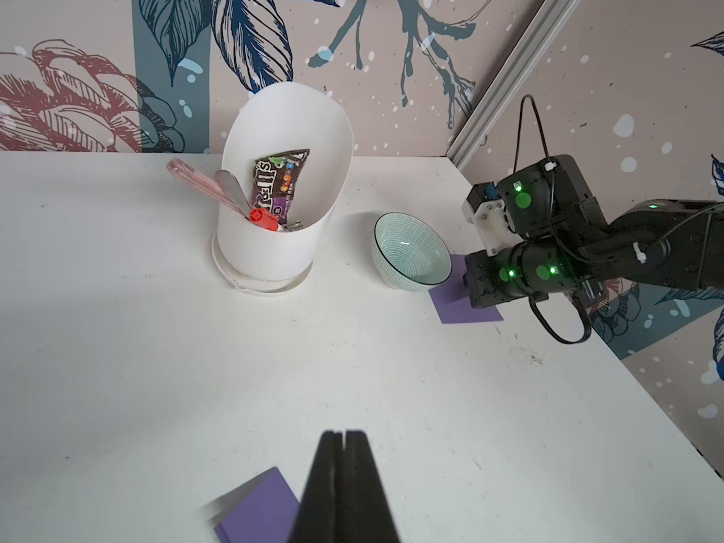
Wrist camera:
Measured in 3D, the distance from the point at (578, 223) to the point at (270, 374) is 13 in.
The camera sees the point at (639, 76) at a depth of 22 in.
The front-to-back separation from the point at (263, 485) back to the point at (149, 304) is 2 in.
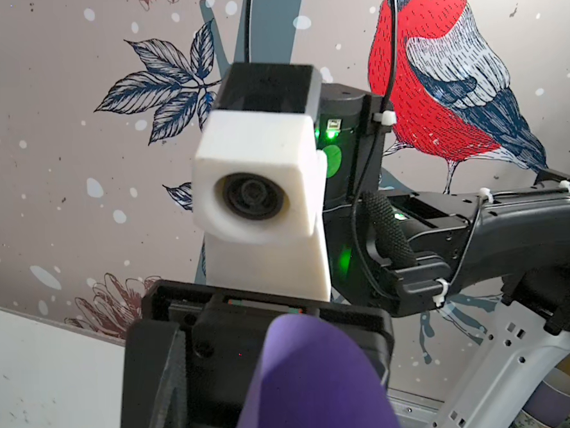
Measured in 3D, the distance from the point at (403, 60) to the point at (567, 36) is 9 in.
The camera sees the point at (360, 70) at a depth of 27 in.
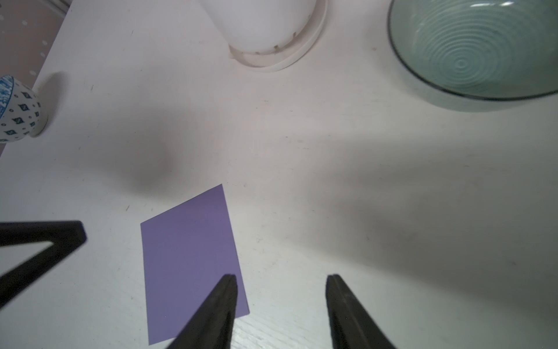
Measured in 3D, the distance from the point at (124, 252) to the point at (498, 132) is 15 in.
The camera sees the point at (244, 240) at a depth of 7 in.
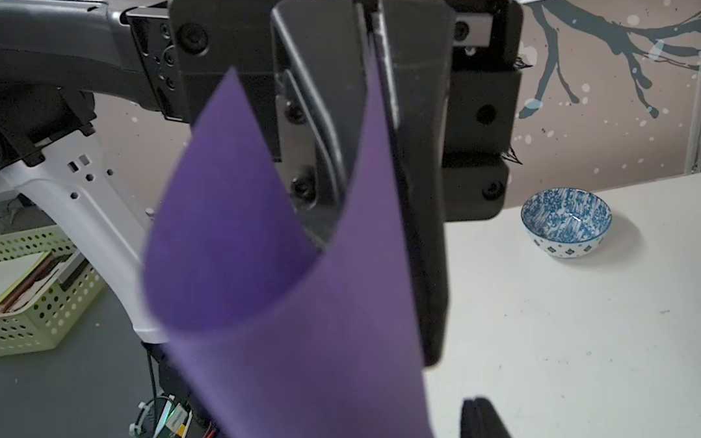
Measured in 3D, the distance from the point at (552, 39) to the point at (681, 71) is 9 in.
The camera sees the point at (305, 69) at a depth of 4 in.
